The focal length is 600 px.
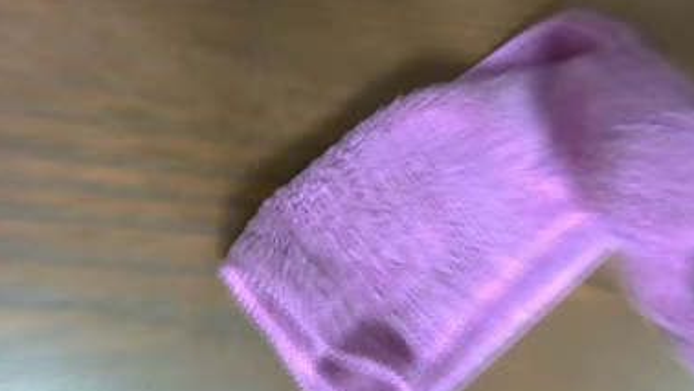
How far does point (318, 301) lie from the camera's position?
216 millimetres

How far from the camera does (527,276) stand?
0.242 m

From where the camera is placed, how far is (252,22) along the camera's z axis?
218 mm

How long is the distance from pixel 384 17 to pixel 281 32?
0.131 ft

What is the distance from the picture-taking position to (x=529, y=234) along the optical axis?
0.787 feet

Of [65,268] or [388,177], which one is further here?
[388,177]

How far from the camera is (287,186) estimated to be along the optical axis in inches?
8.60

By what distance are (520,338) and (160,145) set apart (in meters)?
0.164

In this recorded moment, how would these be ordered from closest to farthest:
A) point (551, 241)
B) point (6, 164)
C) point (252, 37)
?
point (6, 164) → point (252, 37) → point (551, 241)

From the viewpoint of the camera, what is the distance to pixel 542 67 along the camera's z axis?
0.240 metres

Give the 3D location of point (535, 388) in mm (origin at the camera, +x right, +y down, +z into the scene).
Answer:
(84, 86, 253)

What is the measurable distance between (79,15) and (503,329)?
0.630 feet

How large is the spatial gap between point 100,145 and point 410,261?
0.114 metres

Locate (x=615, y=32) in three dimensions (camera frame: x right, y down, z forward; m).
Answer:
(0.120, -0.073, 0.260)

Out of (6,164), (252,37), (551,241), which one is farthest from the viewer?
(551,241)

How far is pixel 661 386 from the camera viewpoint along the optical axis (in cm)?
27.5

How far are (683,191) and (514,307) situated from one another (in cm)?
9.5

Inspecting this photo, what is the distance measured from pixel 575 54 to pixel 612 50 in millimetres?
19

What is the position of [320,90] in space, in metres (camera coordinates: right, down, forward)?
(-0.009, -0.038, 0.225)

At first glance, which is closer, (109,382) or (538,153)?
(109,382)

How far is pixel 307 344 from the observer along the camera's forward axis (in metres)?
0.213

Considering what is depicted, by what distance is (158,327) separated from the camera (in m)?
0.210
